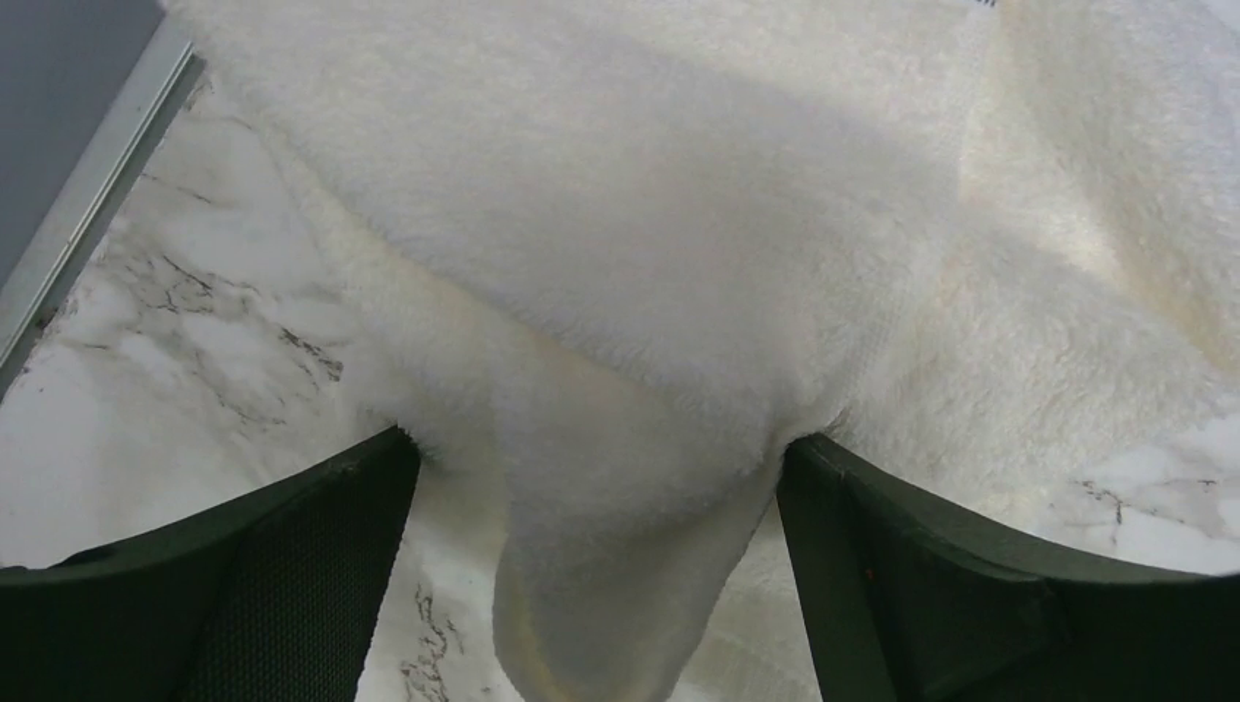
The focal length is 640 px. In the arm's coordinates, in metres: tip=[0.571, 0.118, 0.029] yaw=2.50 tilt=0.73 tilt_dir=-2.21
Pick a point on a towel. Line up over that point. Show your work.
Towel: at (717, 227)
Where the gripper would land: (595, 437)
Offset right in the image ≈ 0.027 m
Offset up in the image ≈ 0.049 m
Image right, in the arm's axes = (cos(yaw), sin(yaw)) = (cos(2.50), sin(2.50)) = (-0.801, 0.598)
Image up, in the arm's axes = (-sin(yaw), cos(yaw)) = (-0.598, -0.801)
Move = offset right · image right + offset up · image up = 0.027 · (-0.801, 0.598) + 0.049 · (-0.598, -0.801) = (-0.051, -0.023) m
New position = tip + move = (0.571, 0.118) + (-0.051, -0.023) = (0.520, 0.095) m
Distance to move = √((-0.051)² + (-0.023)²) = 0.056 m
Lined up to begin with (within 0.02 m)? 0.056 ≥ 0.02, so no
